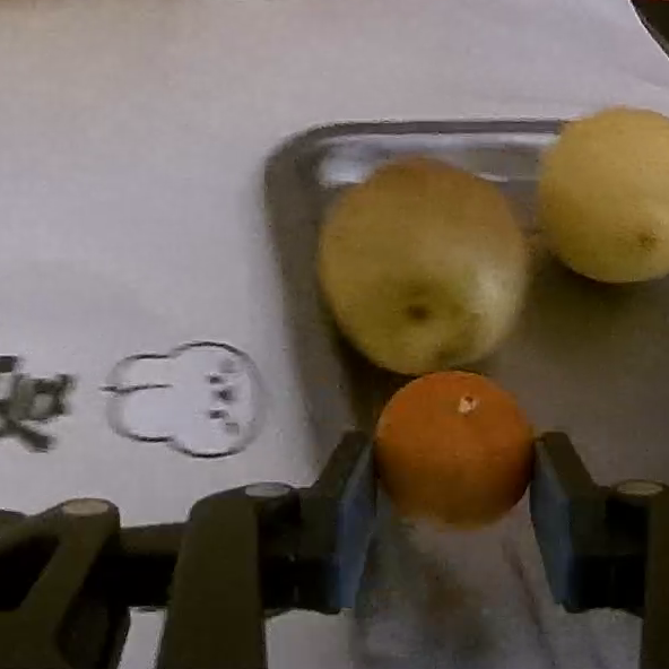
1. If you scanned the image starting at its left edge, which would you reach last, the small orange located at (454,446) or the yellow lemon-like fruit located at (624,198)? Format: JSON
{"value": "the yellow lemon-like fruit"}
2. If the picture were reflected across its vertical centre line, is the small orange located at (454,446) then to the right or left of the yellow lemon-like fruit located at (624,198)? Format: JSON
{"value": "right"}
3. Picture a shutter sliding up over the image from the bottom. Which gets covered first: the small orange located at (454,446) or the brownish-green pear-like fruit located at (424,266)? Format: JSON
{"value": "the small orange"}
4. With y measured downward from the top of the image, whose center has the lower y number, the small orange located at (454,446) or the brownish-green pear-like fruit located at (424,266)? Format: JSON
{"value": "the brownish-green pear-like fruit"}
